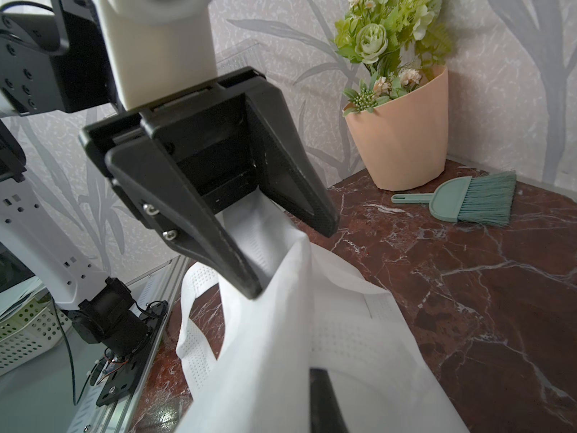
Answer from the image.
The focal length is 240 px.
Prompt: Compute the distance along the gripper's forward axis from the finger tips to the flower pot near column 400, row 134.
Response: 401 mm.

Prompt: vertical distance from gripper axis to the flower pot (tool frame)?
Response: 17 mm up.

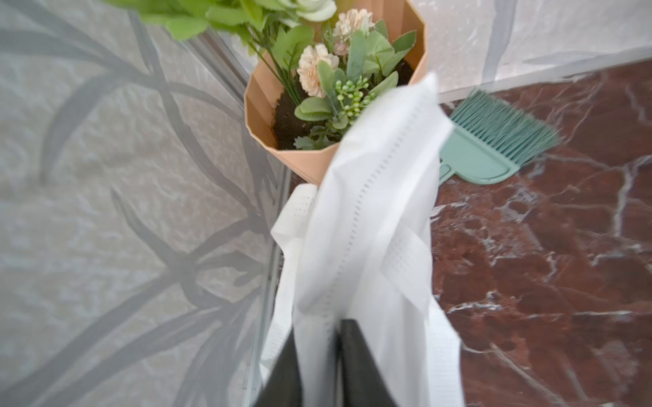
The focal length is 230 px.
Prompt: Compute the distance along the gripper's forward axis from the finger tips to the flower pot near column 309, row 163.
Response: 144 mm.

Prompt: vertical distance from gripper axis to the flower pot (tool frame)?
Response: 22 mm up.

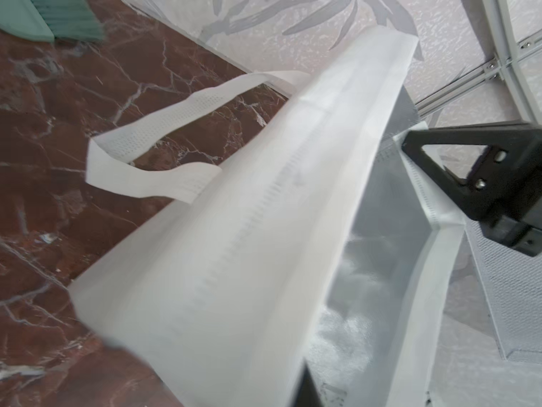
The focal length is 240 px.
Prompt: Compute the distance along the gripper's forward axis from the finger tips to the green brush.
Response: 290 mm.

Prompt: vertical distance from gripper axis to the green brush (tool frame)?
Response: 151 mm up.

